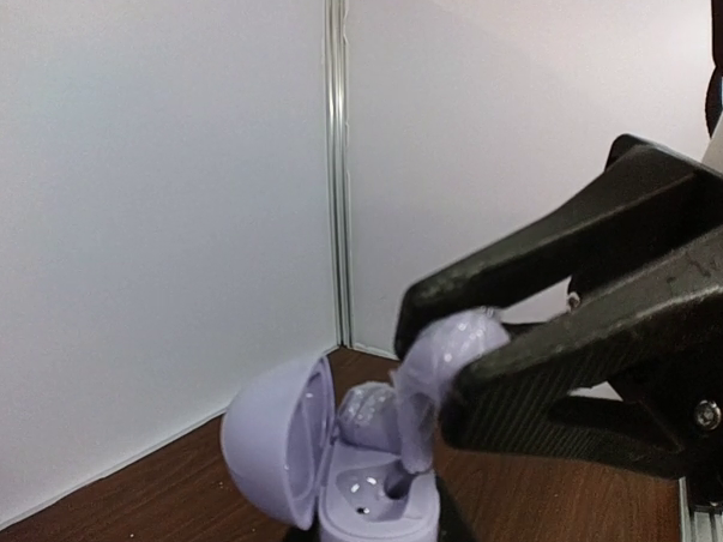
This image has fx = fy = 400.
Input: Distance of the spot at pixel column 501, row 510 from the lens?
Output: Estimated at 401 mm.
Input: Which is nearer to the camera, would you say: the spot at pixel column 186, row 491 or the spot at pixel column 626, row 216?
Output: The spot at pixel column 626, row 216.
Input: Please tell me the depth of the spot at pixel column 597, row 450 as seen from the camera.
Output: That's 61 mm.
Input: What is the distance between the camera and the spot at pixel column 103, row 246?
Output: It's about 483 mm away.
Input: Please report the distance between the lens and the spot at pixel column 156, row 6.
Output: 480 mm.
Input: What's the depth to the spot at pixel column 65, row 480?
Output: About 414 mm.
